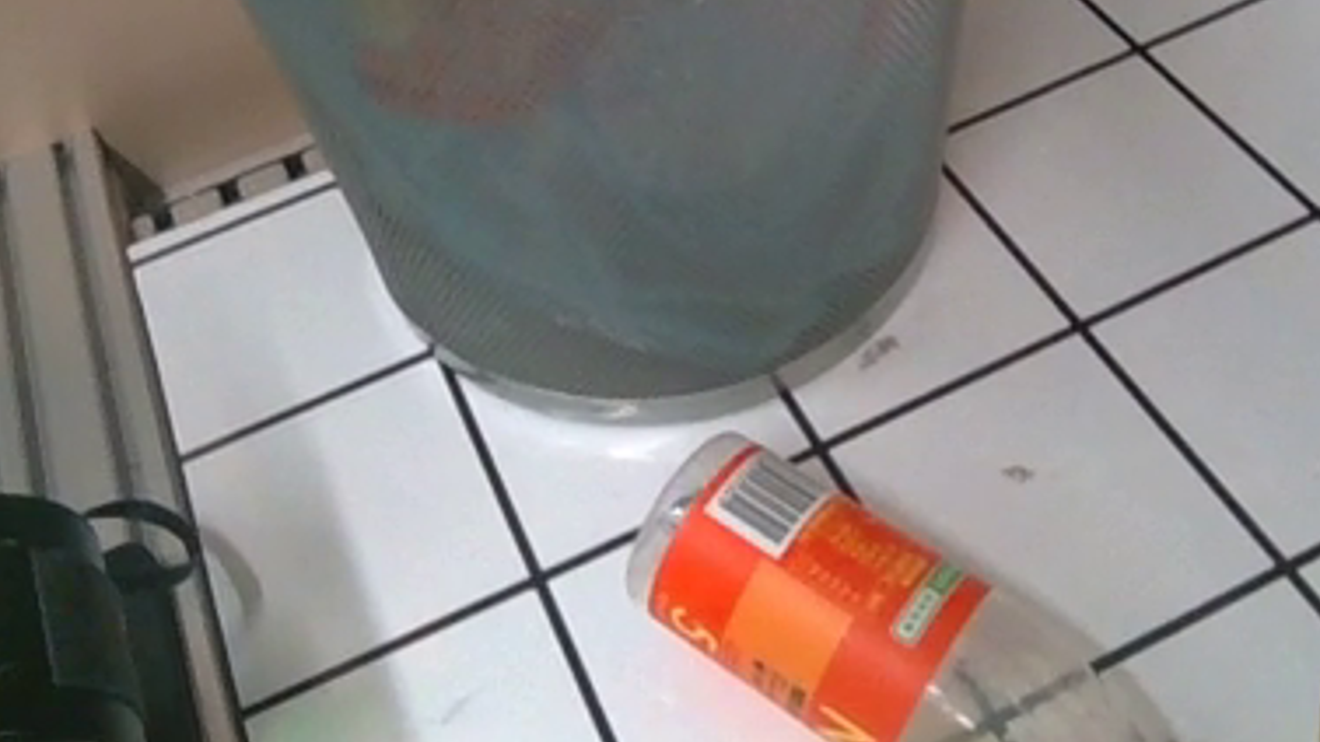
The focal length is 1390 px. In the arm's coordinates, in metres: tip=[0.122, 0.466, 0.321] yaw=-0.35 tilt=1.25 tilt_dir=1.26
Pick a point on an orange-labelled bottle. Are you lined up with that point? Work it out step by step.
Orange-labelled bottle: at (884, 638)
Spot straight below the gripper: below the image
Error right in the image ≈ 0.036 m
Error up in the image ≈ 0.124 m
Image right, in the arm's axes = (cos(yaw), sin(yaw)) = (cos(-0.35), sin(-0.35)) = (0.939, -0.343)
Image up, in the arm's axes = (-sin(yaw), cos(yaw)) = (0.343, 0.939)
Move = error right × image right + error up × image up = 0.036 × (0.939, -0.343) + 0.124 × (0.343, 0.939) = (0.076, 0.104) m
New position = tip + move = (0.122, 0.466) + (0.076, 0.104) = (0.198, 0.570) m
Length of the move = √(0.076² + 0.104²) = 0.129 m
Lined up (within 0.02 m)? 0.129 ≥ 0.02, so no
